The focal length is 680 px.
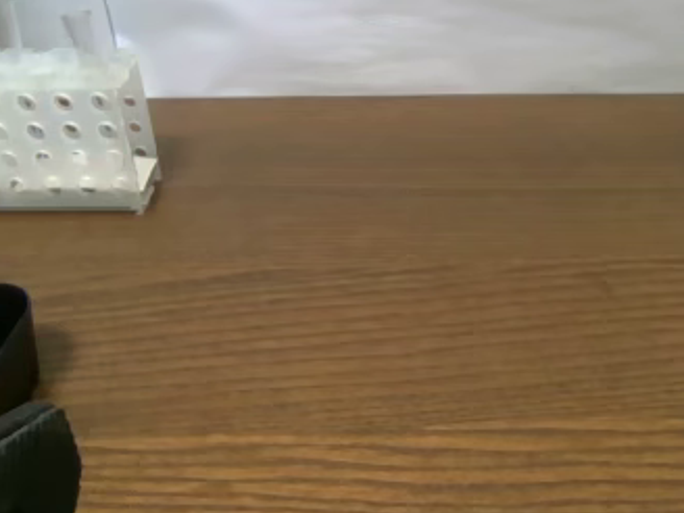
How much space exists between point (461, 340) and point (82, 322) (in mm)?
204

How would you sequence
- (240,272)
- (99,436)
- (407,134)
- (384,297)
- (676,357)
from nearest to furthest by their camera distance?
(99,436) → (676,357) → (384,297) → (240,272) → (407,134)

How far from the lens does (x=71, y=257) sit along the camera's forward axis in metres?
0.431

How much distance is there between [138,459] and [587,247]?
0.934ft

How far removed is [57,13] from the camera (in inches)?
23.01

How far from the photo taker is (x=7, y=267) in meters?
0.423

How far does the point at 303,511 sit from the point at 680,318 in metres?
0.230

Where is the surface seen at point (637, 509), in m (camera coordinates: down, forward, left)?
(0.104, 0.272, -0.122)

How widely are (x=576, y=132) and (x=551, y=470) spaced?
0.344 m

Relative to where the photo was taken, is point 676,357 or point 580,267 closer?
point 676,357

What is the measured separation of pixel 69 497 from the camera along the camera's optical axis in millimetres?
98

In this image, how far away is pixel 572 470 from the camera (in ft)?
0.950

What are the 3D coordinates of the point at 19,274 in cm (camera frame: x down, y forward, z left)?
(1.0, 41.9, 18.8)

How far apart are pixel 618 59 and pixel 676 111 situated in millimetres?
71

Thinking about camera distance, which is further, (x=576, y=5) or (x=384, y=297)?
(x=576, y=5)

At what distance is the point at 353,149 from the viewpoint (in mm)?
537

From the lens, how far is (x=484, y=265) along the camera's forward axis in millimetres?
408

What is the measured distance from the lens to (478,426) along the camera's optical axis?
1.020ft

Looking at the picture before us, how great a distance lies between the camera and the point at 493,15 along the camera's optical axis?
573 mm

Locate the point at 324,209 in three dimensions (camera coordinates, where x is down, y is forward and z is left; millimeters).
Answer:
(-32, 467, 11)

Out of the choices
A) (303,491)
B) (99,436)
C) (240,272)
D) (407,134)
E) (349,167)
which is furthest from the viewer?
(407,134)

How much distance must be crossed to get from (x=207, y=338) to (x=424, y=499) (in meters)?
0.146

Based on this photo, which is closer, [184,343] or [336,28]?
[184,343]
